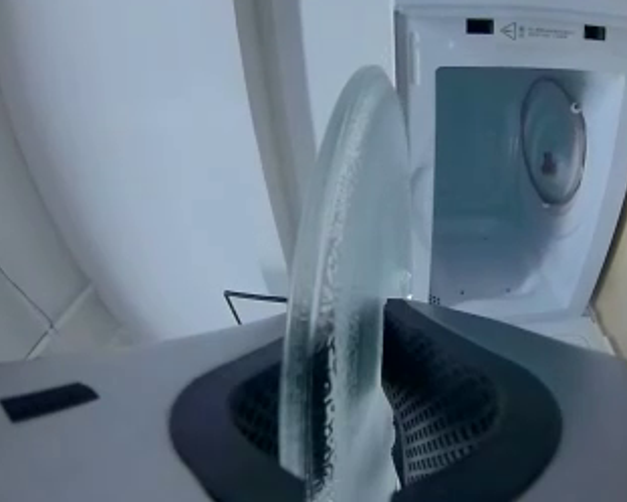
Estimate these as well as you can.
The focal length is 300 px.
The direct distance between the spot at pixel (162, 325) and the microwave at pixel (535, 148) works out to 2341 millimetres.
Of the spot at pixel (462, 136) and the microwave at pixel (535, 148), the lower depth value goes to the microwave at pixel (535, 148).
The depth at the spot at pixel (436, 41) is 175 millimetres.
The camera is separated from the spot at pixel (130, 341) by 2537 millimetres.
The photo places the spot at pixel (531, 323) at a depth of 313 millimetres.
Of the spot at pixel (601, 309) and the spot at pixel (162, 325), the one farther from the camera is the spot at pixel (162, 325).
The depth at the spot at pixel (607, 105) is 175 millimetres.
